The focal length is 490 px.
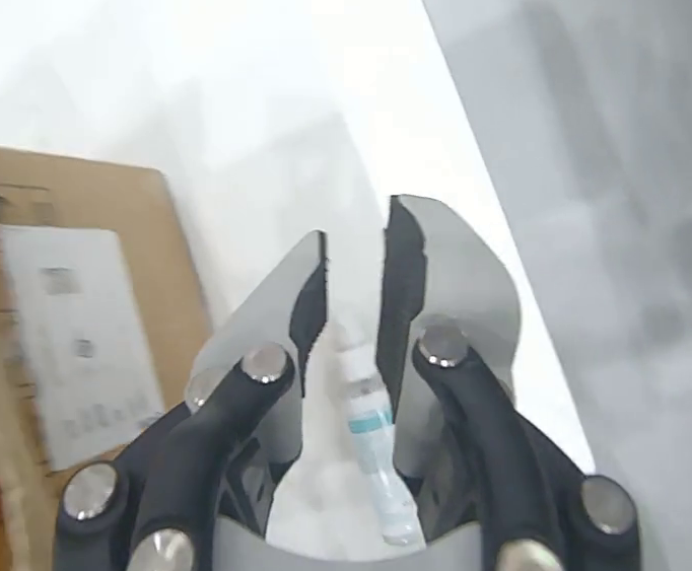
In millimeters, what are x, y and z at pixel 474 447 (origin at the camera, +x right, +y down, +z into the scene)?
(19, 24, 74)

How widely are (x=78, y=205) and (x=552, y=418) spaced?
12.29 inches

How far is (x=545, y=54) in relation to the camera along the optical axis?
791 millimetres

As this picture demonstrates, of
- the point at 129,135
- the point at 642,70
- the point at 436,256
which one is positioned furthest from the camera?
the point at 642,70

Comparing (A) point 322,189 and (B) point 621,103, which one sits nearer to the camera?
(A) point 322,189

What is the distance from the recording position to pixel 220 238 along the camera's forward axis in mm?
365

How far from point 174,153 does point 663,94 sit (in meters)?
0.76

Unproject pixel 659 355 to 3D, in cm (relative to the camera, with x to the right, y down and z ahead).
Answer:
(50.4, 11.7, 77.5)

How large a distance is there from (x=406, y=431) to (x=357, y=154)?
0.25 m

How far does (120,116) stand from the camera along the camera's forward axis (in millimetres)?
393

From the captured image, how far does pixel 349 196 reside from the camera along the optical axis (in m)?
0.32

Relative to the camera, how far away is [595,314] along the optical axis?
80.9cm

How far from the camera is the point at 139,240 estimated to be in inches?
13.27

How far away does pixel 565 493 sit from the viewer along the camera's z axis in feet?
0.24

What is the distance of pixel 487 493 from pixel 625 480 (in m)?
0.92

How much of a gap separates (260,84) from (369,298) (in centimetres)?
17.0

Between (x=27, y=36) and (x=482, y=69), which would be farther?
(x=482, y=69)

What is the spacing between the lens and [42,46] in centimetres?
42.3

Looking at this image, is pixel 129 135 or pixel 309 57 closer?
pixel 309 57

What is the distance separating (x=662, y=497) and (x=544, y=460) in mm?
925

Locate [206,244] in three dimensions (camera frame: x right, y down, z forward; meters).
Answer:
(-0.108, -0.029, 0.372)

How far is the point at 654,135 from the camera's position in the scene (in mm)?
740

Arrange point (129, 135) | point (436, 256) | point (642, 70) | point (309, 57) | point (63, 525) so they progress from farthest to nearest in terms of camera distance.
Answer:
point (642, 70)
point (129, 135)
point (309, 57)
point (436, 256)
point (63, 525)
